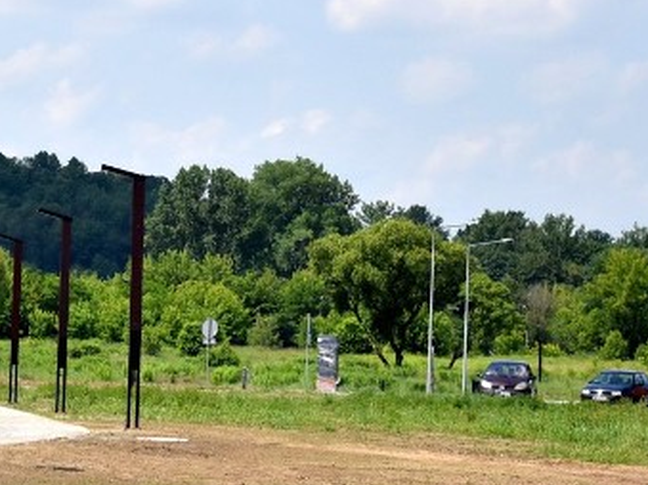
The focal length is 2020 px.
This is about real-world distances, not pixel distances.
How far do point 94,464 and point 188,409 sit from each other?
21442 mm

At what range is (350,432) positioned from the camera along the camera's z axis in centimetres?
4701

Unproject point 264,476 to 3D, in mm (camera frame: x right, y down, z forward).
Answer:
(-910, 3558, 30955)

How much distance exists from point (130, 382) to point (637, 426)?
1210cm

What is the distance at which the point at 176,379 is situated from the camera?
8006 centimetres

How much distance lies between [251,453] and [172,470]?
18.6 feet

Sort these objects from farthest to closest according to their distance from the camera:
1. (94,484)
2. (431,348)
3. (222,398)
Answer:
1. (431,348)
2. (222,398)
3. (94,484)

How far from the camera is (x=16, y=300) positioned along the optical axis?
5602cm

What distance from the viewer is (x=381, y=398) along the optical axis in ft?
198

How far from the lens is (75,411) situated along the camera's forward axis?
2032 inches

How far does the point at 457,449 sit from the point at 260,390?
97.5ft

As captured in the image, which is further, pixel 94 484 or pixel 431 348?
pixel 431 348

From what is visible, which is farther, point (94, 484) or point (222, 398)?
point (222, 398)

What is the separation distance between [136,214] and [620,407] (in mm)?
16440

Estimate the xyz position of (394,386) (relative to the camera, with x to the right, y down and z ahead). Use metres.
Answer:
(2.60, 5.35, 75.87)

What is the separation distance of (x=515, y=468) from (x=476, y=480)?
3.69 m

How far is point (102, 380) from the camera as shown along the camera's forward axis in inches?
3033

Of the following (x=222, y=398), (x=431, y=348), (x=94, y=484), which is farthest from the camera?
(x=431, y=348)

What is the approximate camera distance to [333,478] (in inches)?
1229

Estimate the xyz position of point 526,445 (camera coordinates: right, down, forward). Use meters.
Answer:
(4.32, 4.35, 44.03)

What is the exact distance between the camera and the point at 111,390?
209 ft

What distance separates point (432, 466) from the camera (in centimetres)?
3537
